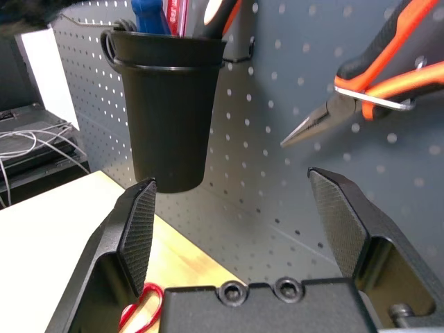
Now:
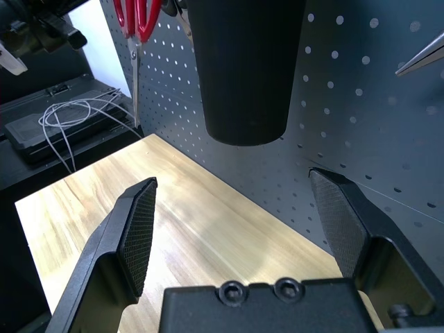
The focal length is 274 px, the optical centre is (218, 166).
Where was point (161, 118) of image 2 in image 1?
[108, 157]
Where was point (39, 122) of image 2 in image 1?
out of view
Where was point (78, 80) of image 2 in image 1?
[27, 109]
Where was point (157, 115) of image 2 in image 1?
[104, 153]
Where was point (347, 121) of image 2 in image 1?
[258, 175]
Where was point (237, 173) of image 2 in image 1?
[175, 214]
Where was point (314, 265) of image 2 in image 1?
hidden
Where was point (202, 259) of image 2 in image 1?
hidden
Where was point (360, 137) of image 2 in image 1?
[268, 189]
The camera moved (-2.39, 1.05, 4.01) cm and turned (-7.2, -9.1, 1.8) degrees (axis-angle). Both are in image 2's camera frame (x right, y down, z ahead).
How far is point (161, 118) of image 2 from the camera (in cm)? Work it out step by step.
Match in image 1: (108, 157)
Lens distortion: small
Corrected for the turn = (108, 157) rotated by (7.2, 9.1, -1.8) degrees = (154, 126)
Parallax in y = 126 − 118 = 8 px, too small to triangulate
Estimated depth ≈ 54.7 cm
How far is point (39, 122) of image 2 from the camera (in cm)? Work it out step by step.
Match in image 1: out of view, so can't triangulate
Estimated depth ≈ 82.4 cm
